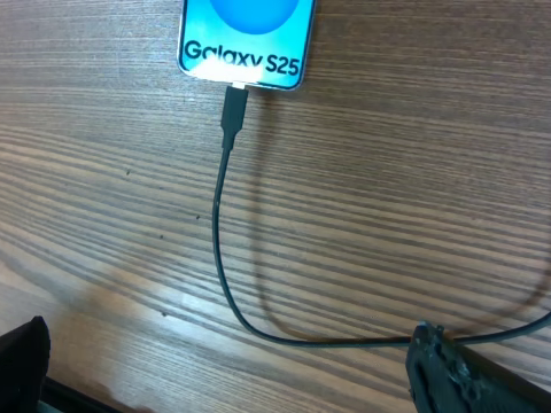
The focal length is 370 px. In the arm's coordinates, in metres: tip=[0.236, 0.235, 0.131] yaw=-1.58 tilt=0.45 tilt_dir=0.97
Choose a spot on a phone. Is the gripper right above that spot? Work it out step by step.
Phone: pixel (245, 36)
Spot straight below the gripper: (319, 224)
Offset right in the picture ≈ -0.038 m
Offset up in the picture ≈ 0.103 m
Picture right, in the arm's axes = (cos(yaw), sin(yaw)) = (cos(-1.58), sin(-1.58)) = (-0.009, -1.000)
Picture up, in the arm's axes = (-sin(yaw), cos(yaw)) = (1.000, -0.009)
Move = offset right * picture right + offset up * picture up = -0.038 * (-0.009, -1.000) + 0.103 * (1.000, -0.009) = (0.103, 0.037) m
Goal = tip + move = (0.236, 0.235) + (0.103, 0.037) = (0.339, 0.272) m
Length of the move = sqrt(0.103^2 + 0.037^2) = 0.109 m
Lined up (within 0.02 m)? 0.109 >= 0.02, so no
